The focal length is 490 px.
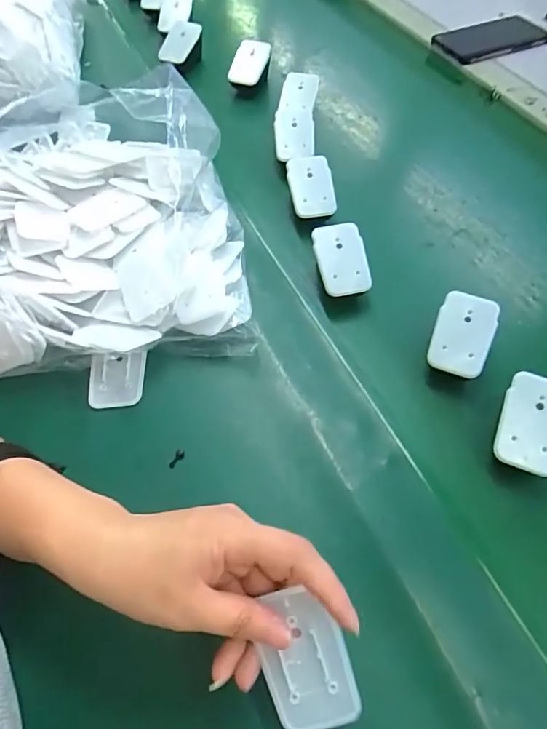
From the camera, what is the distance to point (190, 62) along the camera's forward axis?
670mm

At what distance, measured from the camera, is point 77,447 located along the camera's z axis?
0.376 metres

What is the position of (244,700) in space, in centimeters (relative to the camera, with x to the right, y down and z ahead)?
(-1.7, 19.5, 28.1)

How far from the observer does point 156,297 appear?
15.34 inches

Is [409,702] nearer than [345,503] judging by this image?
Yes

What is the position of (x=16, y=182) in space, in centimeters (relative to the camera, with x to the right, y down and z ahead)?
(-24.8, -17.6, 46.8)

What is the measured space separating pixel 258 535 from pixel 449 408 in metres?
0.217

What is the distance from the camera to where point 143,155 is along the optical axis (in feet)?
1.622

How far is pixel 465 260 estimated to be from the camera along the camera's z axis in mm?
462

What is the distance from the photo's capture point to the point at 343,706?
24.8cm

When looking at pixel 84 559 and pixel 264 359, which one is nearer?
pixel 84 559

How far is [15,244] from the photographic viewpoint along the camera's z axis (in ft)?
1.411

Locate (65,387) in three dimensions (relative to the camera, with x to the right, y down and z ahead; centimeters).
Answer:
(-17.1, 1.9, 39.8)

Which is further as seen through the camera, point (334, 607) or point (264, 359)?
point (264, 359)

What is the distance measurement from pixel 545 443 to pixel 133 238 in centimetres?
38.4

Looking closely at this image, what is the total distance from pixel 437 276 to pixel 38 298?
1.146 feet

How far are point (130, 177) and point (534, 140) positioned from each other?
1.523 feet

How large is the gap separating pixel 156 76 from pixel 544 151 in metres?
0.442

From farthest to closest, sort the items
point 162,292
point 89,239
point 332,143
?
point 332,143, point 89,239, point 162,292

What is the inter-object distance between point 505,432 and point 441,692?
167mm

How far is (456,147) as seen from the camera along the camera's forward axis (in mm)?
665

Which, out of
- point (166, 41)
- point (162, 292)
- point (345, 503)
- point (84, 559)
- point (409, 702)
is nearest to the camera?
point (84, 559)

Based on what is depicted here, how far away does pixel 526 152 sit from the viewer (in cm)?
58.0
